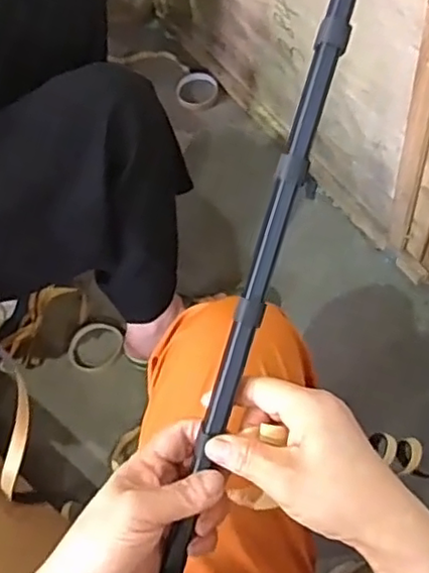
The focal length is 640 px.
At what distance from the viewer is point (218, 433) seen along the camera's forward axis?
1.251ft

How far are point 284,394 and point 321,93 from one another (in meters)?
0.17

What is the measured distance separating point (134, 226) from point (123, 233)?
0.051 ft

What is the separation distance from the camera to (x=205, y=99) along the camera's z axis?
1.23 meters

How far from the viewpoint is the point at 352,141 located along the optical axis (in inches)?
37.25

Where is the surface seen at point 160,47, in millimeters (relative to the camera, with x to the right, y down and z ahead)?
(-107, -486, 1297)

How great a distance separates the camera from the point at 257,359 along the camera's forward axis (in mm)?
543

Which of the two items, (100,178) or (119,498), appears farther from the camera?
(100,178)

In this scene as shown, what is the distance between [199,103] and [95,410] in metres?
0.60

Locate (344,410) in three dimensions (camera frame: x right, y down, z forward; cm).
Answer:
(7.5, 7.0, 36.3)

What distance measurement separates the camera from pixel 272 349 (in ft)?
1.82

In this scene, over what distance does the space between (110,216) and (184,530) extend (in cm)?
39.2

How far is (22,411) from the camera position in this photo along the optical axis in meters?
0.74

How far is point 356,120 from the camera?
0.90m

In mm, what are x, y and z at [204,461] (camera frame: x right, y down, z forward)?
(-5, 103, 384)

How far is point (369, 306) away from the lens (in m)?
1.03

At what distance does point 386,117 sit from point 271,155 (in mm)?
325

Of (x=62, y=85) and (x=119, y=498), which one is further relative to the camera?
(x=62, y=85)

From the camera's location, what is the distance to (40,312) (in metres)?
1.06

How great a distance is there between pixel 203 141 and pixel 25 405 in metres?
0.62
